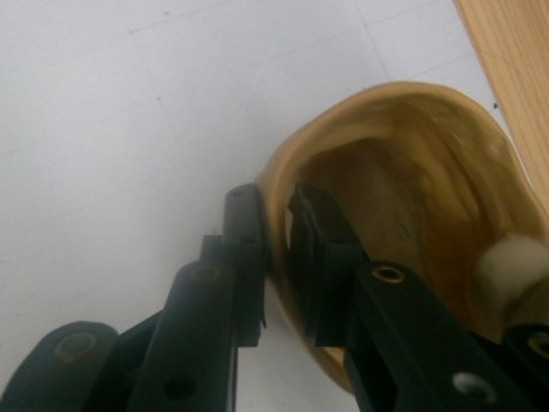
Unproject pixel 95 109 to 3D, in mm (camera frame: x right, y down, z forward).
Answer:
(-72, -39, 144)

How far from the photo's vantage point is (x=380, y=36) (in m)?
0.178

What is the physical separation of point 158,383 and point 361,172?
0.433ft

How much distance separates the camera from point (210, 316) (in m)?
0.061

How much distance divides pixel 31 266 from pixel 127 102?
0.074 metres

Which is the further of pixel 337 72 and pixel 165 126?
pixel 337 72

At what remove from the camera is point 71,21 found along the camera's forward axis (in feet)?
0.471

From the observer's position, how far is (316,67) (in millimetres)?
169

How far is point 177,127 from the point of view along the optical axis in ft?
0.498

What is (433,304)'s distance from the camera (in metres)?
0.065

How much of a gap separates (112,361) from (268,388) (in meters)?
0.114

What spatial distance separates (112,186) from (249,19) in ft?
0.306

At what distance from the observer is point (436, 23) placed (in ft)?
0.613

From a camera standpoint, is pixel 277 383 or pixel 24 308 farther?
pixel 277 383

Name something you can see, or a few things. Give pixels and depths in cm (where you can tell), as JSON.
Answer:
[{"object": "tan wall", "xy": [417, 145]}, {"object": "wooden strip", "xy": [536, 95], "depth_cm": 22.2}]

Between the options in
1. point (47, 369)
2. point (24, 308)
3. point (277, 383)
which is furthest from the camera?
point (277, 383)

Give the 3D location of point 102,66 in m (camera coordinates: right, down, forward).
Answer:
(-0.070, -0.057, 0.146)

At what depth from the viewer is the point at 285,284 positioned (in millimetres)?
93
